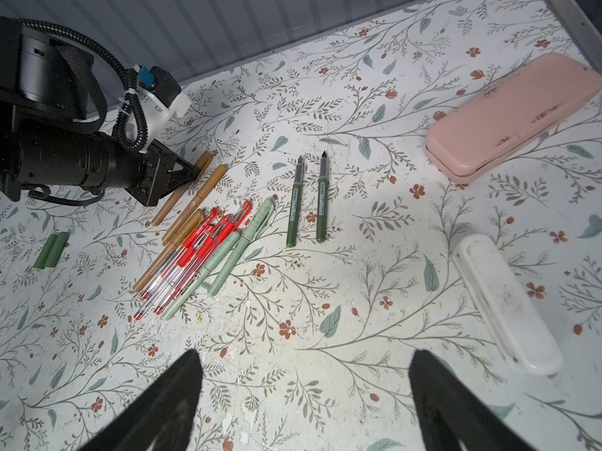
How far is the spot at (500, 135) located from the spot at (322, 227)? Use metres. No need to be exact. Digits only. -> 0.21
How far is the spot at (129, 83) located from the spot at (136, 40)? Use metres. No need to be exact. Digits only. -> 0.33
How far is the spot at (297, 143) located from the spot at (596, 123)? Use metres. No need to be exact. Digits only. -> 0.34
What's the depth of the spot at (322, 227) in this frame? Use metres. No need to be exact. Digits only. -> 0.30
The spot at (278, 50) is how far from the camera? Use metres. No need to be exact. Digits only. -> 0.49
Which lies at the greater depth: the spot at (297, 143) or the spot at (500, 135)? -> spot at (297, 143)
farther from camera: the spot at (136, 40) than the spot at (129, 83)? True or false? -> true
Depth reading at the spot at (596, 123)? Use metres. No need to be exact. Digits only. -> 0.25
